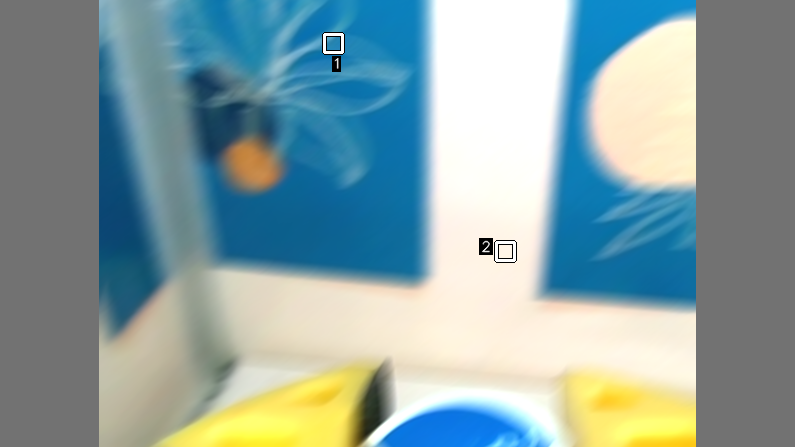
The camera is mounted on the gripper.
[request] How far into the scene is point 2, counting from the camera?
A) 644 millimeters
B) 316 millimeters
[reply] A)
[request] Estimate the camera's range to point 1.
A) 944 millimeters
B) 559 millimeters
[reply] B)
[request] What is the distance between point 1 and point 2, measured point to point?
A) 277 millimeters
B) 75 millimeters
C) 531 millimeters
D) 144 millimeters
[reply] A)
